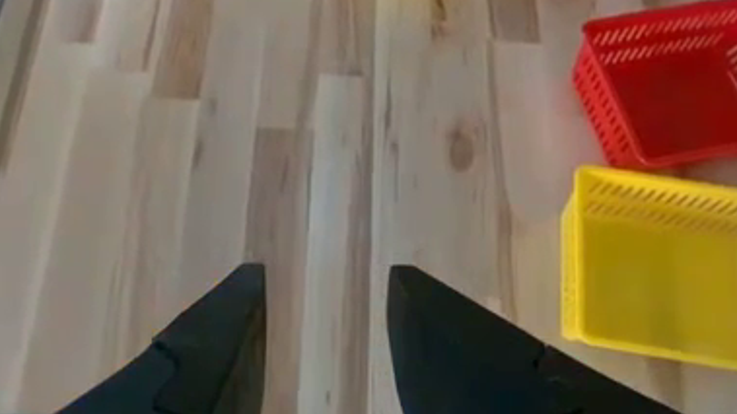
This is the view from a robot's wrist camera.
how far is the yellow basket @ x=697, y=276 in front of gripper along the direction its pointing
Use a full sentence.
In the gripper's forward direction, the gap from the tips to the yellow basket @ x=697, y=276 measures 29.0 centimetres.
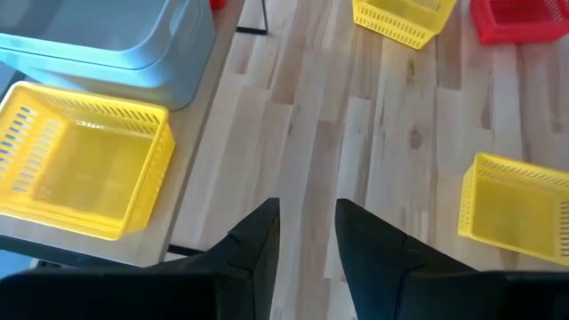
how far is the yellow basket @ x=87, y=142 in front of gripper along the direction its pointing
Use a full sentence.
In the gripper's forward direction, the gap from the tips to the yellow basket @ x=87, y=142 measures 18.9 centimetres.
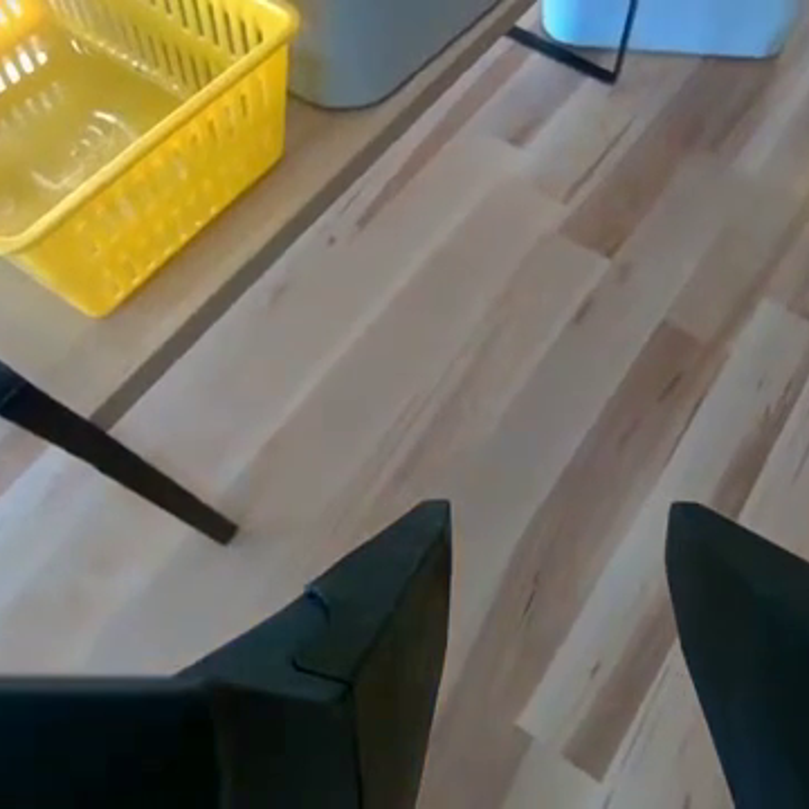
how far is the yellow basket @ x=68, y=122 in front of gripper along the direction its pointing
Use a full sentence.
In the gripper's forward direction, the gap from the tips to the yellow basket @ x=68, y=122 measures 18.8 centimetres.
